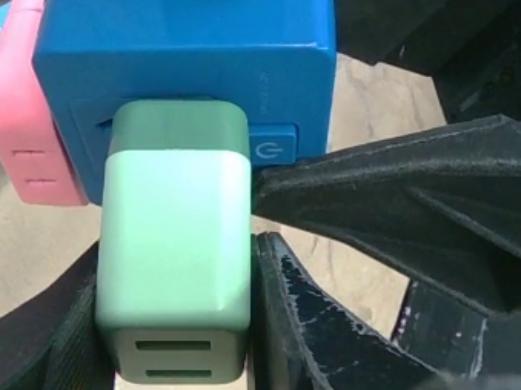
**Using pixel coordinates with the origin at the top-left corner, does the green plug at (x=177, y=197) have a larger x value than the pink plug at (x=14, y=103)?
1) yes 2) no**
1) yes

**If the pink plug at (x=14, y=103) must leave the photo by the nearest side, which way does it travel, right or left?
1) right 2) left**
2) left

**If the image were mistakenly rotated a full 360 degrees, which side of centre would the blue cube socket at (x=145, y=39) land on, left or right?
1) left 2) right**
1) left

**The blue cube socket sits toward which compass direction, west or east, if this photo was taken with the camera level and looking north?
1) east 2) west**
2) west

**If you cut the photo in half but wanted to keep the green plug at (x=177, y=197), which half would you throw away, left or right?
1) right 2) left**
1) right

